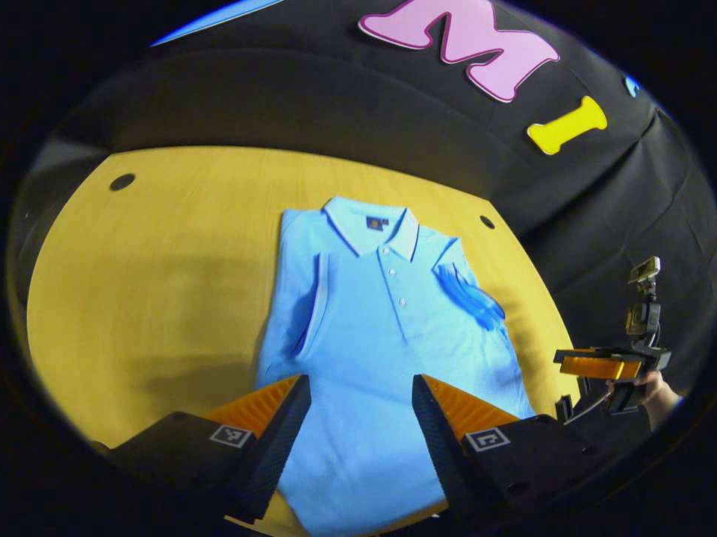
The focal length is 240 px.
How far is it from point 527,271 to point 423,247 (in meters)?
0.40

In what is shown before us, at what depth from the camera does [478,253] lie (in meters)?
0.48

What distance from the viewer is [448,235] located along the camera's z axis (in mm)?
475

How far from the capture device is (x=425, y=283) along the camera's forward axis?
352mm

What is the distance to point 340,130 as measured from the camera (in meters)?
0.37

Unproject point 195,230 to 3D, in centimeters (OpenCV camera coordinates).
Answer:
(-22.1, -5.9, 26.6)

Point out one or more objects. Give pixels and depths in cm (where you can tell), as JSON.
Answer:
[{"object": "yellow wooden table", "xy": [149, 297]}, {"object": "light blue polo shirt", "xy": [373, 327], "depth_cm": 27.3}]

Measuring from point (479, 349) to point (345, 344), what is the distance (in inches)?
8.29

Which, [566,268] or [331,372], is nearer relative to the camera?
[331,372]

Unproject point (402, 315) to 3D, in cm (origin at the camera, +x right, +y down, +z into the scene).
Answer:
(5.7, 6.8, 29.9)

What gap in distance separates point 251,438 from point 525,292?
614 mm

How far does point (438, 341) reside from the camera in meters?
0.29

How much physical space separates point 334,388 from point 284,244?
8.07 inches

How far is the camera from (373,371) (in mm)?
236

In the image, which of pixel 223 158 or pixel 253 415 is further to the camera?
pixel 223 158

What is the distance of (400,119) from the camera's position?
0.35m

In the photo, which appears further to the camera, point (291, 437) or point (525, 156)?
point (525, 156)

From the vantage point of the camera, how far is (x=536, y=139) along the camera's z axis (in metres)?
0.38
